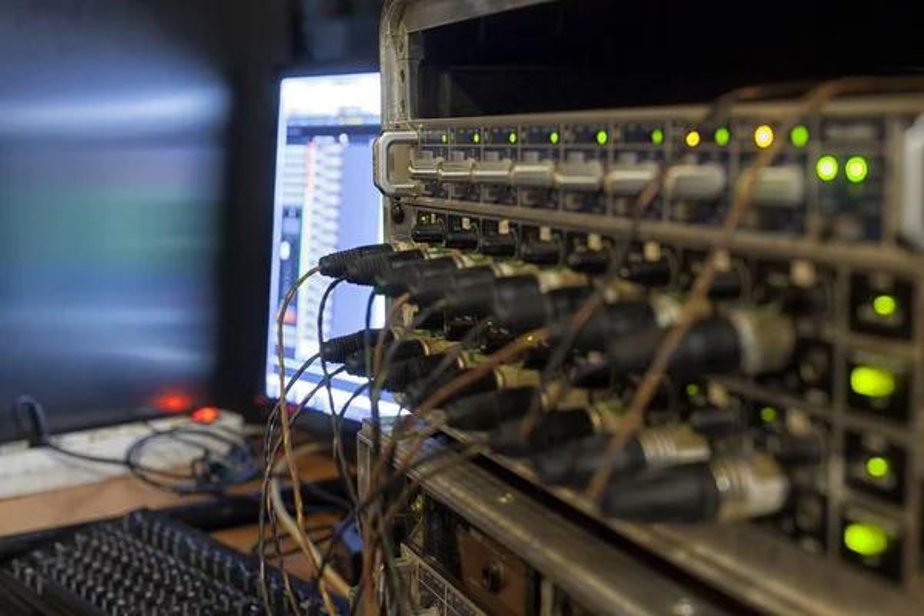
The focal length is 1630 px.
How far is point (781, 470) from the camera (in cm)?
88.0
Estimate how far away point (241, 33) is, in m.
1.67
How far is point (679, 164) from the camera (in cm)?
91.0
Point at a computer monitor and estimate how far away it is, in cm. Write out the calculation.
Pixel: (322, 224)
Endpoints: (313, 408), (331, 76)
Span in pixels = √((331 − 313)² + (408 − 76)²) = 332 px
Actual span ≈ 31.0 cm
Depth = focal length × actual span ÷ span in pixels = 1630 × 31.0 ÷ 332 = 152.2 cm
